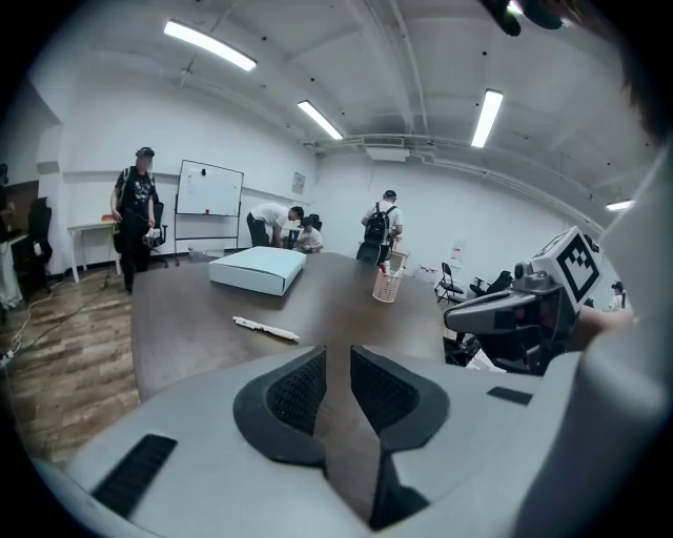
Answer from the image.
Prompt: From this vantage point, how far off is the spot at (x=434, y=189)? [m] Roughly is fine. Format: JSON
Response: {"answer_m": 3.3}

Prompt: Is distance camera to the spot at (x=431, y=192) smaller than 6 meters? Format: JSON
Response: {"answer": true}

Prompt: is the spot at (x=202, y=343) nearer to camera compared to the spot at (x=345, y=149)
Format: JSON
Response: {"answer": true}

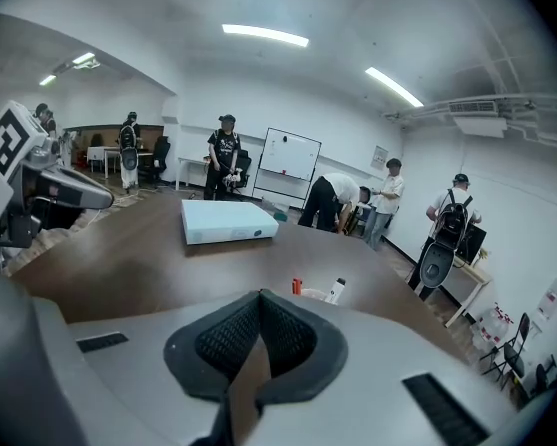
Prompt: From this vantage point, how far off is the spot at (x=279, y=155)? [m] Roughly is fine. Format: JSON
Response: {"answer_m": 3.2}

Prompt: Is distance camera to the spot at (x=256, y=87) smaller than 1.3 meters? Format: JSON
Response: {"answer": false}

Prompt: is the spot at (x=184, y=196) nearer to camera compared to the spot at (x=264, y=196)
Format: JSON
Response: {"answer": true}

